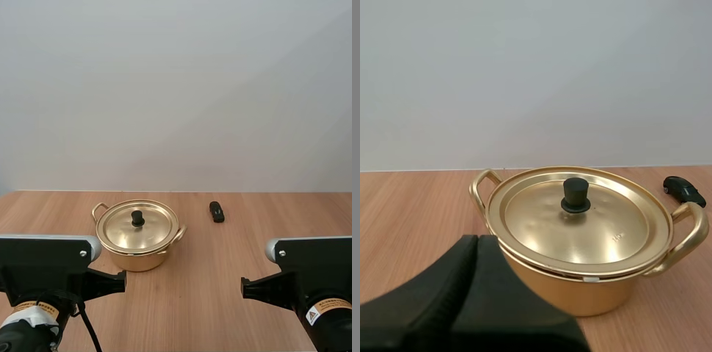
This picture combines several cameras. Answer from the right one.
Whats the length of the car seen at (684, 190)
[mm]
64 mm
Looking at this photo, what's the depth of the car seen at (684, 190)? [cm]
39.3 cm
